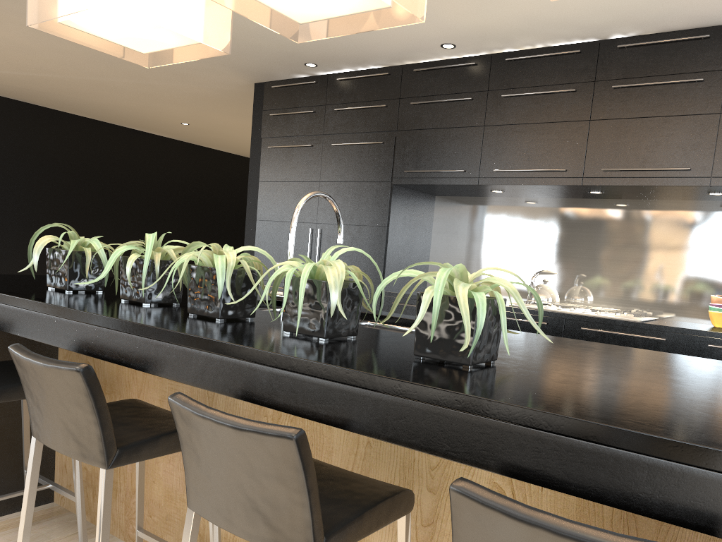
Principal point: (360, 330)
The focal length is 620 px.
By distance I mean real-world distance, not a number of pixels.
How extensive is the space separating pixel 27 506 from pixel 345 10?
72.0 inches

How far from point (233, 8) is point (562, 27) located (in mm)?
2447

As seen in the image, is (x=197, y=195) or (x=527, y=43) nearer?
(x=527, y=43)

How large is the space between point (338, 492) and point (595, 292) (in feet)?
12.0

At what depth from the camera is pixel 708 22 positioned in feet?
11.3

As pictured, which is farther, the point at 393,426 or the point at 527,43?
the point at 527,43

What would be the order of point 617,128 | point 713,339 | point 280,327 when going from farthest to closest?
point 617,128 → point 713,339 → point 280,327

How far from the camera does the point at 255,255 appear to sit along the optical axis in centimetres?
562

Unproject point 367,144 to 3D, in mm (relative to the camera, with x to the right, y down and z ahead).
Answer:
(52, -1454, 4861)

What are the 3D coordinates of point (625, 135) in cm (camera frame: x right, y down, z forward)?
(160, -118, 377)

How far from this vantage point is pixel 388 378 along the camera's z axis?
1.13m

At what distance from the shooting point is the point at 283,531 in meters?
1.23

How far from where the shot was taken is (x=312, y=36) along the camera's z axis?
2258 mm

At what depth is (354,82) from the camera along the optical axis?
16.1 feet

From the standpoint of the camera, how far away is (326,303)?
1.51 meters

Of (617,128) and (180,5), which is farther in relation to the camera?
(617,128)

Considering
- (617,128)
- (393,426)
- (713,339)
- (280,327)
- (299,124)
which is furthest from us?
(299,124)

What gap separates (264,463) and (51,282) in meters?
1.47

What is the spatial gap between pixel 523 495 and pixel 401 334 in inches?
21.5

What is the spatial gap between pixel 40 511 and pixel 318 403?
2.24 m

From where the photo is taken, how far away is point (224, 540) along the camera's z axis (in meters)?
2.27

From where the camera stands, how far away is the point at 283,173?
5.39 m

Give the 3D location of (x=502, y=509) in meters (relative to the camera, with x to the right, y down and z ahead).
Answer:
(0.20, 0.25, 0.88)
